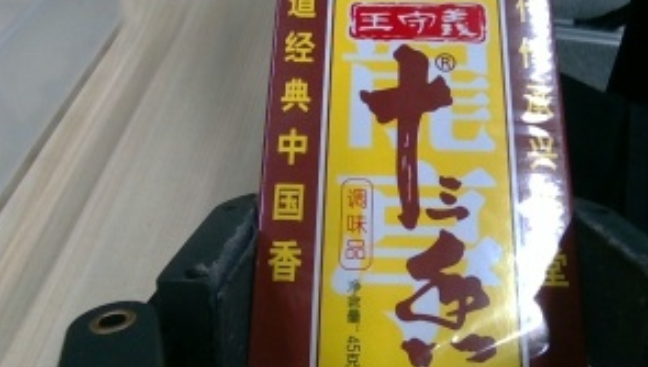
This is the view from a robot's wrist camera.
<question>Does the box @ (414,154) lie beyond 5 centimeters of the camera?</question>
<answer>Yes.</answer>
<question>Who's farther from the camera here, the surface at (282,330) or the surface at (624,176)?</question>
<answer>The surface at (624,176).</answer>
<question>At what distance from the camera does the surface at (398,343) appear?</question>
<answer>7.2 centimeters.</answer>
